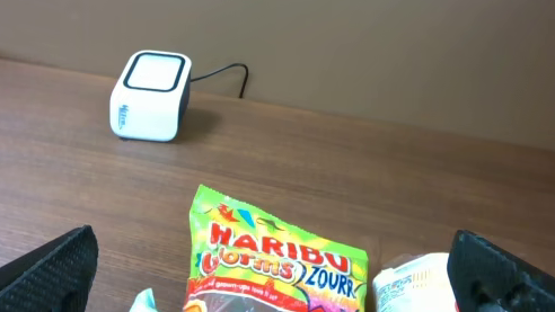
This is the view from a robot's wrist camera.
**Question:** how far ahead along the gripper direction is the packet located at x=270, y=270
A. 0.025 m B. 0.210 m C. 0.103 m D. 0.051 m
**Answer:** C

